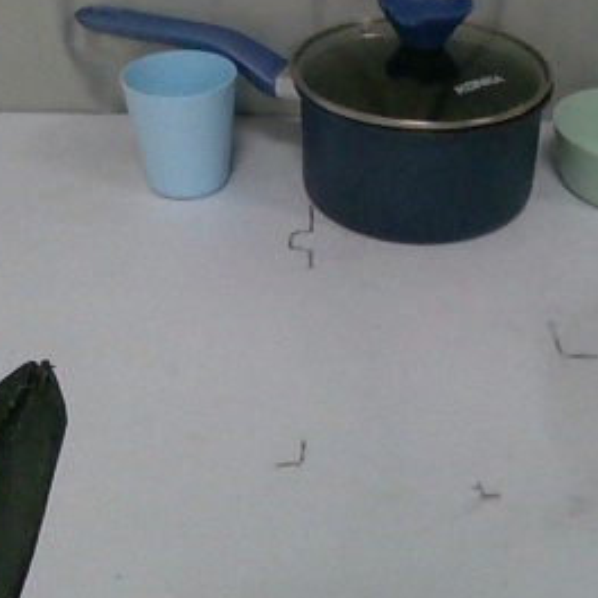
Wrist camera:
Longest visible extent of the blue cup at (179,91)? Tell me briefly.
At full length, the blue cup at (179,91) measures close to 10.3 cm.
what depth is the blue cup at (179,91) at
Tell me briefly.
The distance from the camera to the blue cup at (179,91) is 63.0 cm.
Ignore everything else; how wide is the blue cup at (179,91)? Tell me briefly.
In reality, the blue cup at (179,91) is 6.4 cm wide.
